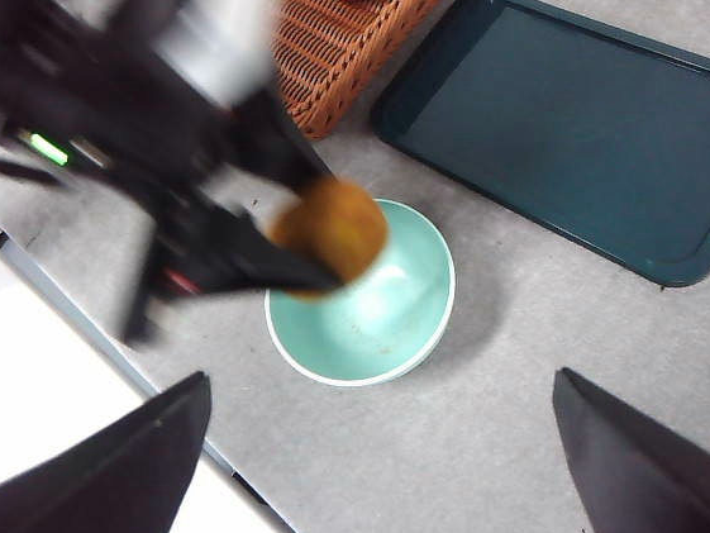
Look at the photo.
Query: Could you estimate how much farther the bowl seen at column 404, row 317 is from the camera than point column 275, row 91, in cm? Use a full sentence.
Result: The offset in depth of the bowl seen at column 404, row 317 relative to point column 275, row 91 is 13.5 centimeters.
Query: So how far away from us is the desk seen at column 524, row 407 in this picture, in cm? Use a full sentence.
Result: Seen from the camera, the desk seen at column 524, row 407 lies at a depth of 34.4 centimeters.
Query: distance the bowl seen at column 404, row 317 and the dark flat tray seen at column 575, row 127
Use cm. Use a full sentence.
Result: Measured in 3D, the distance from the bowl seen at column 404, row 317 to the dark flat tray seen at column 575, row 127 is 18.2 centimeters.
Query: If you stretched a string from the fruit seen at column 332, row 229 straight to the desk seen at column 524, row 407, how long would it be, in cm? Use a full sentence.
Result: The distance from the fruit seen at column 332, row 229 to the desk seen at column 524, row 407 is 17.0 centimeters.
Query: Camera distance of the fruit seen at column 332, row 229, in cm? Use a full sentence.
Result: From the look of it, the fruit seen at column 332, row 229 is 27.1 centimeters from the camera.
